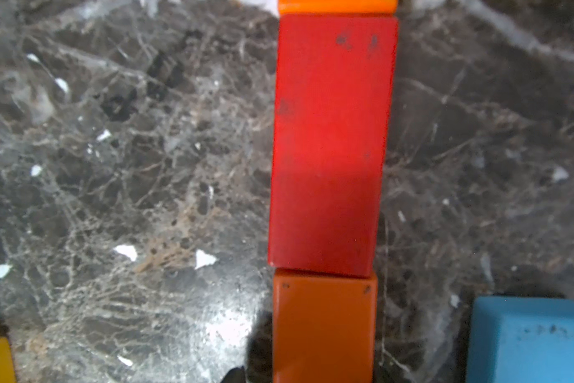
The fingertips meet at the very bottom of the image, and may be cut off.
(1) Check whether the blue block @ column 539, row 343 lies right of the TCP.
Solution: yes
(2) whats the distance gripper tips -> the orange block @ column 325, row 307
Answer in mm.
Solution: roughly 34 mm
